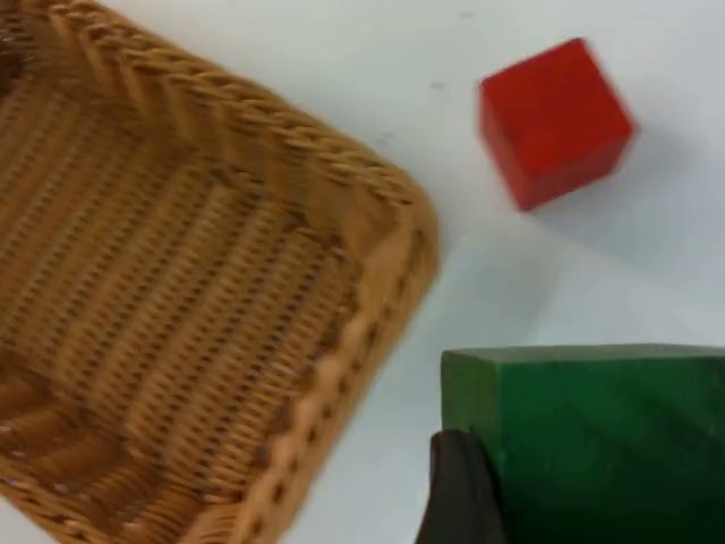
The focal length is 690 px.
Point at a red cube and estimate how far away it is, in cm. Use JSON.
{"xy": [554, 119], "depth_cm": 28.6}
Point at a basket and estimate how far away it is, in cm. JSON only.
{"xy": [340, 214], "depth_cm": 31.1}
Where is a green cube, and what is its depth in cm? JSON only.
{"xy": [589, 442], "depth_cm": 9.9}
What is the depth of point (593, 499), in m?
0.099
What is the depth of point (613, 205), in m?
0.325
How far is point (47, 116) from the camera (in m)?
0.367
